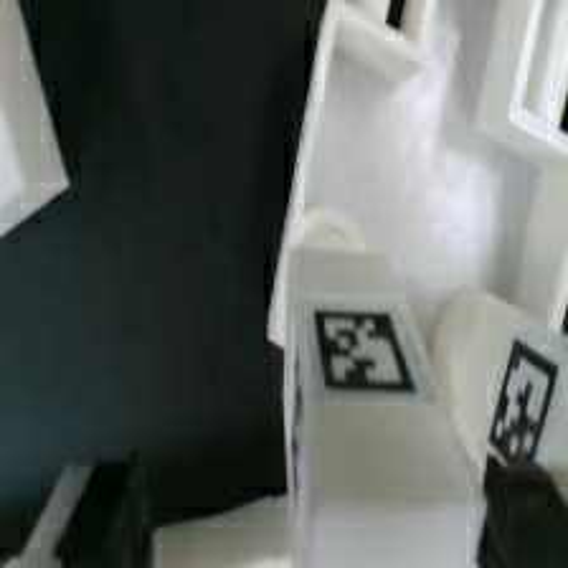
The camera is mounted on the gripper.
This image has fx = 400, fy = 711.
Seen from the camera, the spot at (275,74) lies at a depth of 6.5 in.
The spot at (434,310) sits 6.8 in from the camera.
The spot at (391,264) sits 6.7 in from the camera.
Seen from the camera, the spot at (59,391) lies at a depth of 6.8 in.
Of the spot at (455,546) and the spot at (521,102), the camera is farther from the spot at (521,102).
